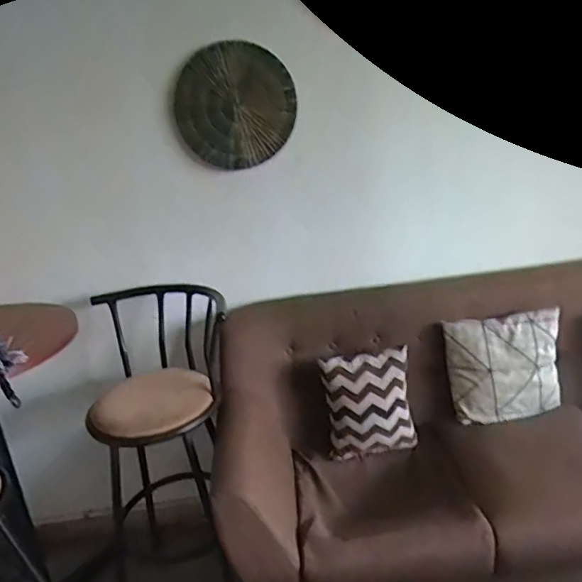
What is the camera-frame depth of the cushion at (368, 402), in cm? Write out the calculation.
Edges: (362, 353), (375, 454)
Actual size across the line of sight ≈ 32.5 cm
Size in the image = √((375 − 362)² + (454 − 353)²) = 102 px
Focal length ≈ 540 px
Distance = focal length × actual size ÷ size in the image = 540 × 32.5 ÷ 102 = 172.1 cm
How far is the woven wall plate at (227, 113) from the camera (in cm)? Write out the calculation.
Edges: (234, 40), (234, 171)
Actual size across the line of sight ≈ 37.8 cm
Size in the image = 171 − 40 = 131 px
Distance = focal length × actual size ÷ size in the image = 540 × 37.8 ÷ 131 = 155.8 cm
